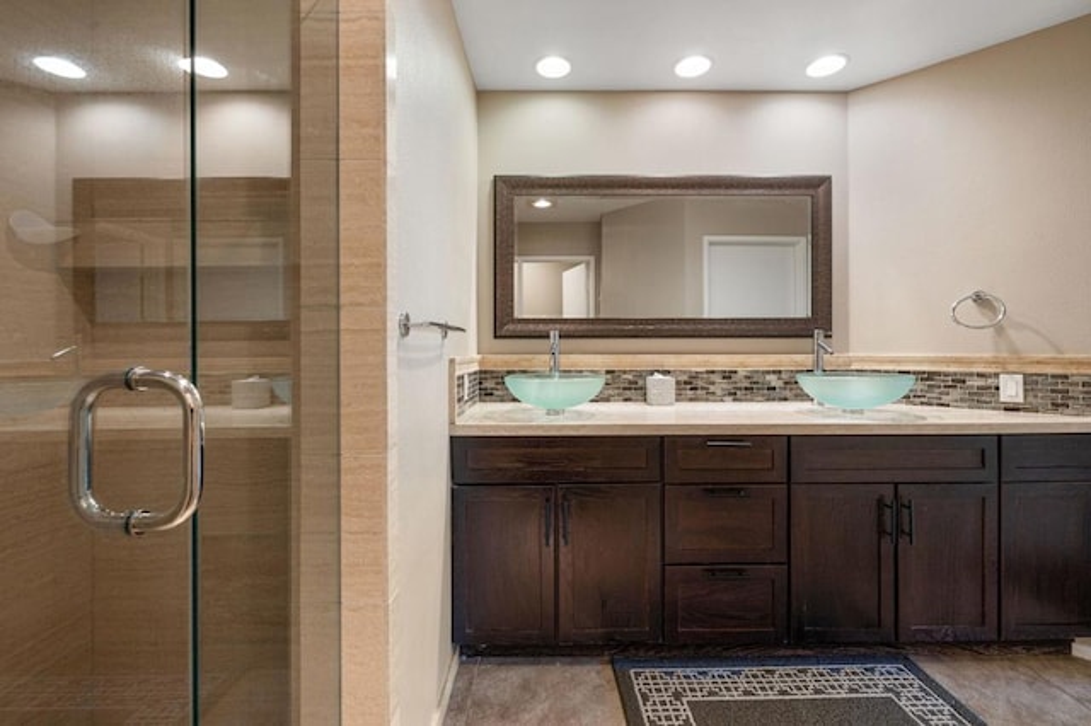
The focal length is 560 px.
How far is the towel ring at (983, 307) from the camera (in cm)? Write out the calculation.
Endpoints: (949, 310), (1007, 310)
True size ~ 24.0 cm
Size in pixels = 1007 - 949 = 58 px
Depth = focal length * true size / size in pixels = 560 * 24.0 / 58 = 231.7 cm
